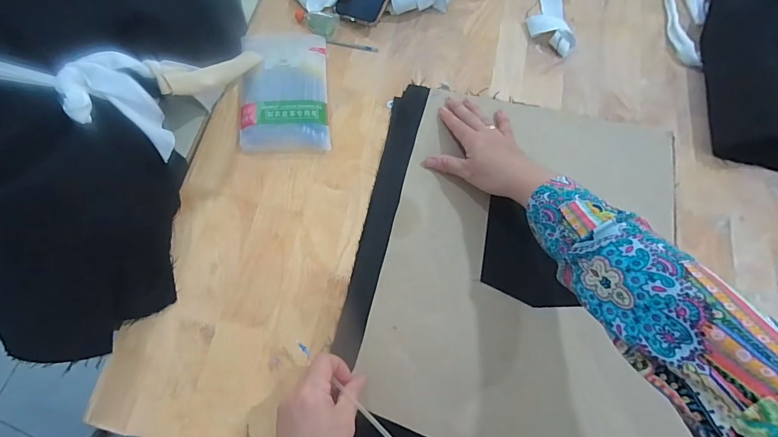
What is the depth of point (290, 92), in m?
0.482
